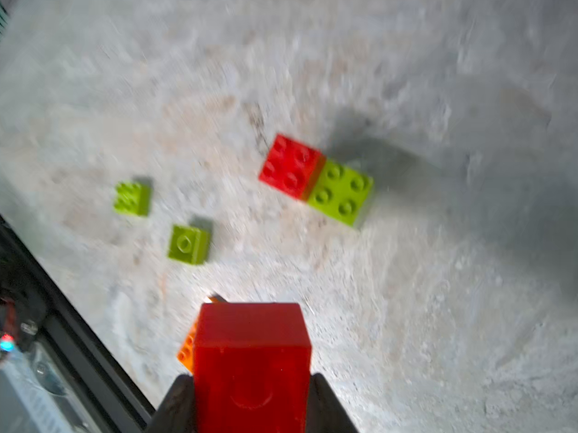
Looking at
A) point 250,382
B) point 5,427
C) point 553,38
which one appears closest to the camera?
point 250,382

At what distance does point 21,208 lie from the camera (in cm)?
35.2

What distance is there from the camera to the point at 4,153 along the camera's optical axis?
1.203ft

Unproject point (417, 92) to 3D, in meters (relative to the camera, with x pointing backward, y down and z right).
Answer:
(-0.245, -0.086, 0.093)

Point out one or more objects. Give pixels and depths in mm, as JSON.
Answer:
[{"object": "red brick", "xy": [251, 370], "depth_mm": 85}]

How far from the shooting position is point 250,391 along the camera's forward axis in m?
0.086

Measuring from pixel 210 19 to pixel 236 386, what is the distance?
0.312 metres

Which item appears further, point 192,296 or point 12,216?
point 12,216

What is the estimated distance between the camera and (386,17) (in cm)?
25.4

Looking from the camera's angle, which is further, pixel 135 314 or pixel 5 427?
pixel 5 427

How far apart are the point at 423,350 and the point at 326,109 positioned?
18.3cm

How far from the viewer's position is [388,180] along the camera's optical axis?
0.247 metres

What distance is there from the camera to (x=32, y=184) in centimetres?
34.8

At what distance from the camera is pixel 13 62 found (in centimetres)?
37.2

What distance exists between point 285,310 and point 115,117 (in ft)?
1.040

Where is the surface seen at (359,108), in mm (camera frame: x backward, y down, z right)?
(-255, -80, 54)

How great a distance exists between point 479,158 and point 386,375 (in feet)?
0.515

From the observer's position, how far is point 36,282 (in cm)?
33.2
